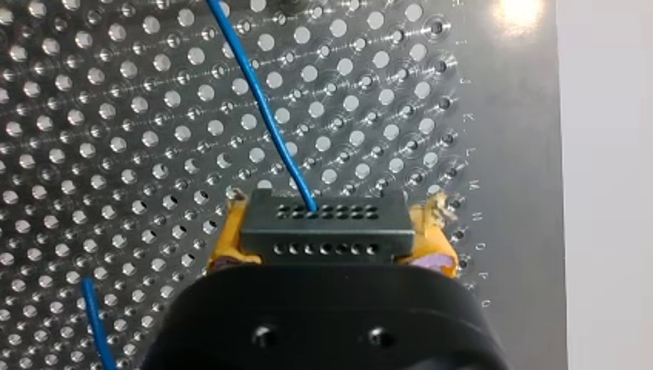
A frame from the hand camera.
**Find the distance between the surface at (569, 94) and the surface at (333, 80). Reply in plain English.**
From the surface at (569, 94) to the surface at (333, 80) it is 14.7 cm.

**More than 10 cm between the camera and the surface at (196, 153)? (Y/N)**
Y

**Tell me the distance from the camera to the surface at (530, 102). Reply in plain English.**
The camera depth at the surface at (530, 102) is 28.1 cm.

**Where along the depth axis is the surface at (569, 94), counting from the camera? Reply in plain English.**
From the lens, the surface at (569, 94) is about 29.1 cm away.

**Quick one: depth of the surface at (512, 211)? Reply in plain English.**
The distance between the lens and the surface at (512, 211) is 30.6 cm.

